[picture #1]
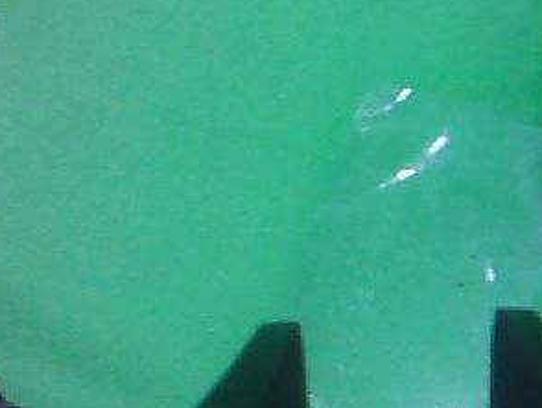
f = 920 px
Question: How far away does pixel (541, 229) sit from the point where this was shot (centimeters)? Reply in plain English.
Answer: 22.0 cm, roughly.

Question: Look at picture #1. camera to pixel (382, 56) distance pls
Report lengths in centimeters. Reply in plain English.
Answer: 21.5 cm.

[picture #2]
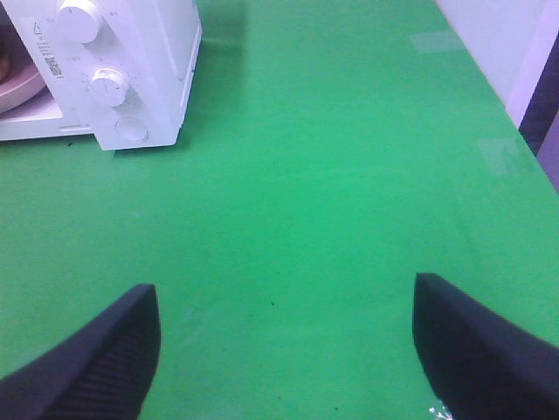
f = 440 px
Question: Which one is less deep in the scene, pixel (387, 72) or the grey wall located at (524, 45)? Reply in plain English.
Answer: The grey wall located at (524, 45) is nearer the lens.

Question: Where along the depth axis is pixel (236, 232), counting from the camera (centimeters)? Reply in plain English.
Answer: 45.2 cm.

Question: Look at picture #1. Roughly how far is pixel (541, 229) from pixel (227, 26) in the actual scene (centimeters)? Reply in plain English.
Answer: Looks like 9.0 cm.

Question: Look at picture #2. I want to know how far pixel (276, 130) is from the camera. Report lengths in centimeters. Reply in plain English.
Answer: Looks like 55.7 cm.

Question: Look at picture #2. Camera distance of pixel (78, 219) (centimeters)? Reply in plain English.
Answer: About 48.3 cm from the camera.

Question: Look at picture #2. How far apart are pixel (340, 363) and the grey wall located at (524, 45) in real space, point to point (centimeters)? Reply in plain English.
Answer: It comes to 40.7 cm.

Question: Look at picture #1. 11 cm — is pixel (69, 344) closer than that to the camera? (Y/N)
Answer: N

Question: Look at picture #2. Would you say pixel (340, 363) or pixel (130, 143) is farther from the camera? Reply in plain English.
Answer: Pixel (130, 143) lies farther out.

